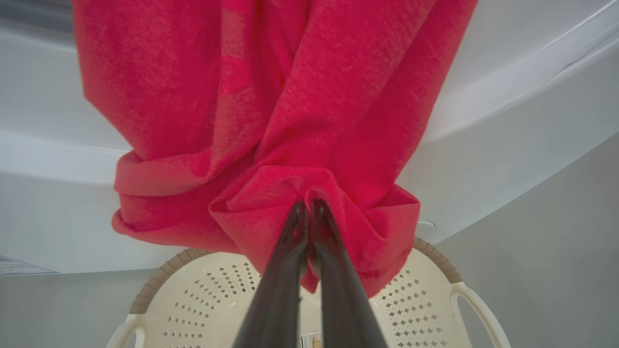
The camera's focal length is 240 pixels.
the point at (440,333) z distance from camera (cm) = 22.4
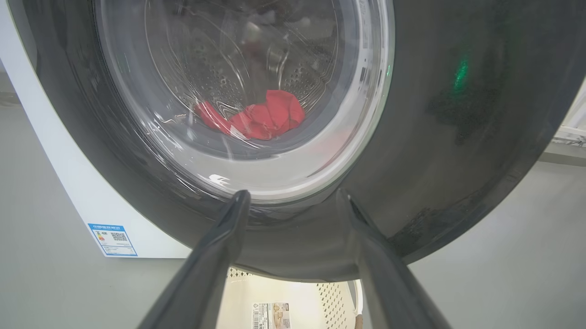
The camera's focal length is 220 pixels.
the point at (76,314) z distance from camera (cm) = 37.1
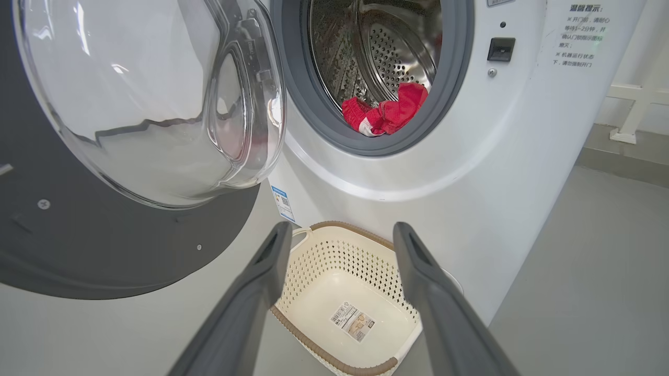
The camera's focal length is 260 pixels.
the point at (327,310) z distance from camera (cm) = 54.3
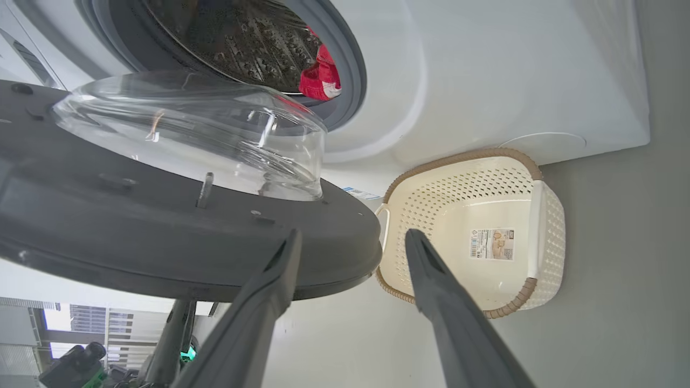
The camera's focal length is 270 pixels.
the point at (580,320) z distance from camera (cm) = 35.0
